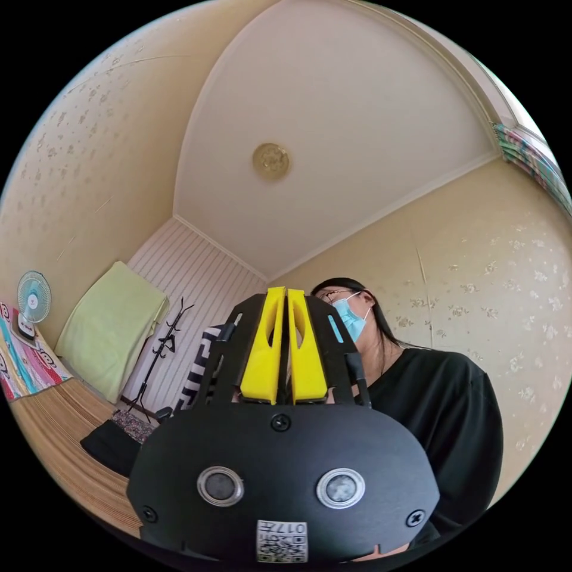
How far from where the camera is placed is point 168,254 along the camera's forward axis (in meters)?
2.652

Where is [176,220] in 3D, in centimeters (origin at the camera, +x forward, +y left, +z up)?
(288.8, 239.5, 151.8)

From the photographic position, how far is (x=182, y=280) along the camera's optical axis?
2.734 meters

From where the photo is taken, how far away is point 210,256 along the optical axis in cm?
322.6

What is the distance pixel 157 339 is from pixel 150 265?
133.1 centimetres

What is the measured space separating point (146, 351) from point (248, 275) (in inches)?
100.43

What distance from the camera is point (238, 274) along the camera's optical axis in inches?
138.59

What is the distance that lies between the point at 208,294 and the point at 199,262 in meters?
0.688

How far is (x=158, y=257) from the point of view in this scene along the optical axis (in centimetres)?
251.6

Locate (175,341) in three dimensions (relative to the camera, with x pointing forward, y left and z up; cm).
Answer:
(239.7, 194.7, -84.1)

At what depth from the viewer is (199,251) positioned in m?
3.099

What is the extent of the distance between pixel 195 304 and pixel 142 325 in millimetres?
1043

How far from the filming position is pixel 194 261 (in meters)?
2.971

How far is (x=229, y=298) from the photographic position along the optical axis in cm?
323.0

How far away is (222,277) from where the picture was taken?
3.274 metres

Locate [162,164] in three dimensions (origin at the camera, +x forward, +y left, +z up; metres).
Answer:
(1.552, 1.836, 1.840)
